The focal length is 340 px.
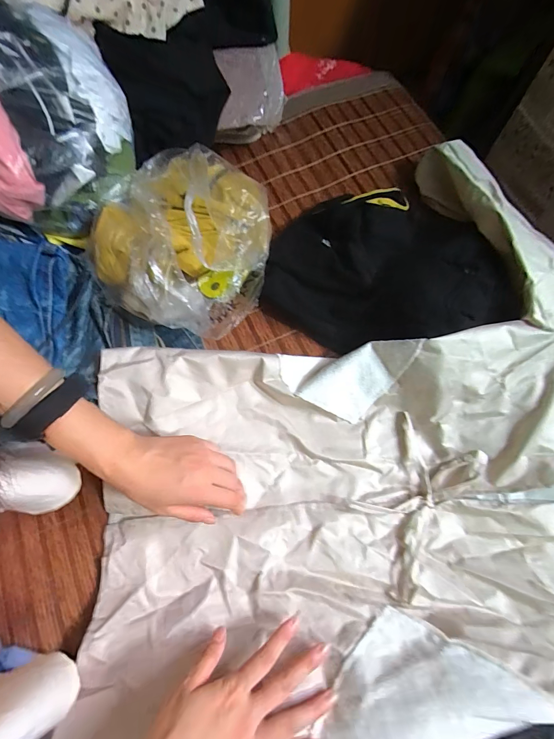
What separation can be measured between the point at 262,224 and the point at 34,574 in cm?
57.9

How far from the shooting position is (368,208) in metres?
0.53

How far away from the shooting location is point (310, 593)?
39.9 cm

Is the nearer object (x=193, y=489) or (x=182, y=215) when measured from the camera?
(x=193, y=489)

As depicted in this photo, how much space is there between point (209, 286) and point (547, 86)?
83.7cm

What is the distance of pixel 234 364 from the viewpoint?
0.49 metres

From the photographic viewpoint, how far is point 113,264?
1.634 feet

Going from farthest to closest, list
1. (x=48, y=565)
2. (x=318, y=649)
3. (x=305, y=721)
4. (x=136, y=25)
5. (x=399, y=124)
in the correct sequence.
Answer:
(x=399, y=124)
(x=136, y=25)
(x=48, y=565)
(x=318, y=649)
(x=305, y=721)

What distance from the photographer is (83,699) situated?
0.36 metres

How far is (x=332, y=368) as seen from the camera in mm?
487

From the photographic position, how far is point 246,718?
1.012 feet

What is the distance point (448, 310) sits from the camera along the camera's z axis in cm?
45.2

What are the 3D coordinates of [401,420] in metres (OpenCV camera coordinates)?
(0.181, 0.073, 0.493)

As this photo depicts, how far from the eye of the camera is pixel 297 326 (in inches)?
21.72

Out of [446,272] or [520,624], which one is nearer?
[520,624]

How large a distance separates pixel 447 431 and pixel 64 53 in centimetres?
73.7

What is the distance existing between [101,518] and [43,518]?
7.6 centimetres

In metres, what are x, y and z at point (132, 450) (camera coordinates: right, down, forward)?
(-0.152, 0.085, 0.355)

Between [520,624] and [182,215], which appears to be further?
[182,215]

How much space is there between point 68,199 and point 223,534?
0.53 metres

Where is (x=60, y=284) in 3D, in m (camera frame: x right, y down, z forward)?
(-0.289, -0.113, 0.452)

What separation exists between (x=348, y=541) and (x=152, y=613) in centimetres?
25.5

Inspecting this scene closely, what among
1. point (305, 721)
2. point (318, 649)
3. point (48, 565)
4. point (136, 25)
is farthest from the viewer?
point (136, 25)
